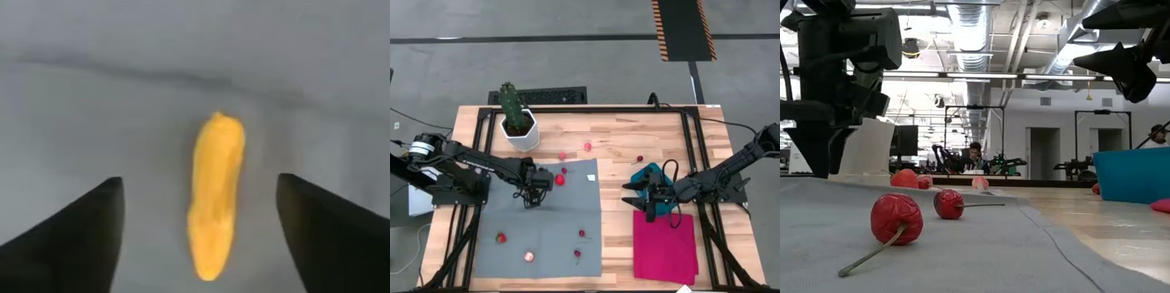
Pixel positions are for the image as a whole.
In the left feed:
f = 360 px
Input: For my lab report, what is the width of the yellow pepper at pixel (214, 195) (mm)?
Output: That'd be about 16 mm.
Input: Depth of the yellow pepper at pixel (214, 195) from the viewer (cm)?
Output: Maybe 12.1 cm.
